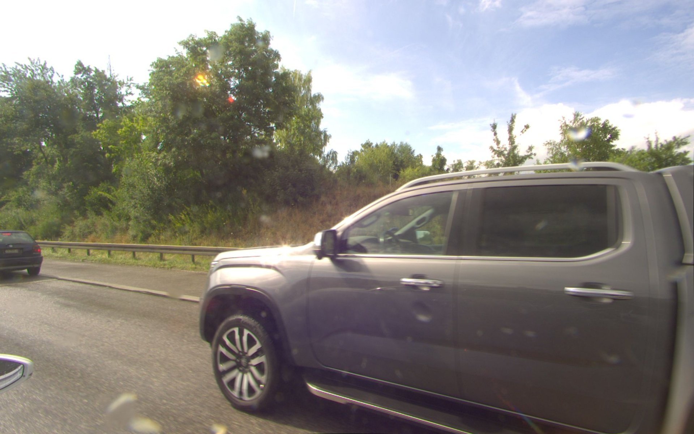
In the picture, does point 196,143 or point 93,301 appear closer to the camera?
point 93,301

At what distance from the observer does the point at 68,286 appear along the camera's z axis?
881 cm

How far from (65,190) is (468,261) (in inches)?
1687

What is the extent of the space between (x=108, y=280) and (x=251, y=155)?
13566 mm

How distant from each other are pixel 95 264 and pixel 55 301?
836 centimetres

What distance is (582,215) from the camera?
6.01ft

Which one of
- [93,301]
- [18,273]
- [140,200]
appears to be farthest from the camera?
[140,200]

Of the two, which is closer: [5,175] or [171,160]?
[171,160]

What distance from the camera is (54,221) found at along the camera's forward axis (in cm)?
2814

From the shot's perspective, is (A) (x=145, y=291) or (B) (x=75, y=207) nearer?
(A) (x=145, y=291)

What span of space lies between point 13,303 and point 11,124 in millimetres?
34347

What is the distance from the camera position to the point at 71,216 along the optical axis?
29.1 meters

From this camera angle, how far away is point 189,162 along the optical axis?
2016cm

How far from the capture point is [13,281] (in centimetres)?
1007

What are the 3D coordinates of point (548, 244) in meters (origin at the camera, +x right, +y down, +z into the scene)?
(1.05, 0.10, 1.84)

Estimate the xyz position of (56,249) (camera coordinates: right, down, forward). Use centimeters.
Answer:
(-1615, 139, 1969)

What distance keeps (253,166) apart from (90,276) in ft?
39.0

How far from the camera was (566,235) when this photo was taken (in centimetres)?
203

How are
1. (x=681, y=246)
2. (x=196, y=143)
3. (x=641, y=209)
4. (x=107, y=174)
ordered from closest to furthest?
(x=681, y=246), (x=641, y=209), (x=196, y=143), (x=107, y=174)

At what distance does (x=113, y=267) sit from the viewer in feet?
42.5

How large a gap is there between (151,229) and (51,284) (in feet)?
38.4

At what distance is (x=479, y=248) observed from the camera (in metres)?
2.10

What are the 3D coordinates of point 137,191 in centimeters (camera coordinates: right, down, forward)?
(-1217, -177, 2055)
